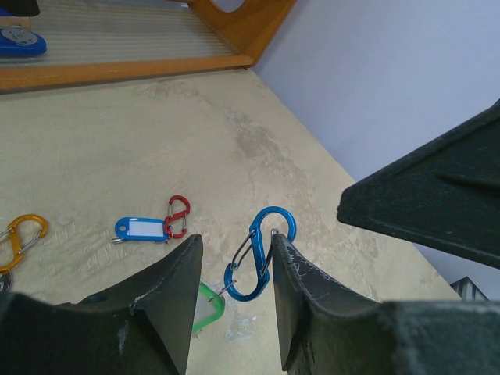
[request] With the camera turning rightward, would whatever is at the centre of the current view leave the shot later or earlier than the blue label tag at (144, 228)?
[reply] later
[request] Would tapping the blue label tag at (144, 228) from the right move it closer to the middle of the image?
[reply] no
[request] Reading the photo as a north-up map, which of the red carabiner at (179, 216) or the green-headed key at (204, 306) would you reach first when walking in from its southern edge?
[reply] the green-headed key
